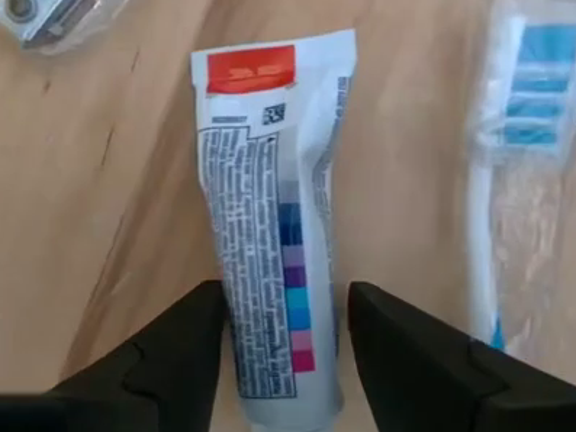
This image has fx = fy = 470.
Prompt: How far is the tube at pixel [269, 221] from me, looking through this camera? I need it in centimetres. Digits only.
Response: 9.1

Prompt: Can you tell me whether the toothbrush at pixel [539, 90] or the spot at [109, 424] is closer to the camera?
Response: spot at [109, 424]

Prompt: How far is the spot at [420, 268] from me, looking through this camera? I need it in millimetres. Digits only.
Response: 117

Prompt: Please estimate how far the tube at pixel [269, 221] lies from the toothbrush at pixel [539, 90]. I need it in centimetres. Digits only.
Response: 6.8

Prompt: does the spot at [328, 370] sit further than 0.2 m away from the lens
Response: no

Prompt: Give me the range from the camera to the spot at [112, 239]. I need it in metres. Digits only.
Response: 0.102

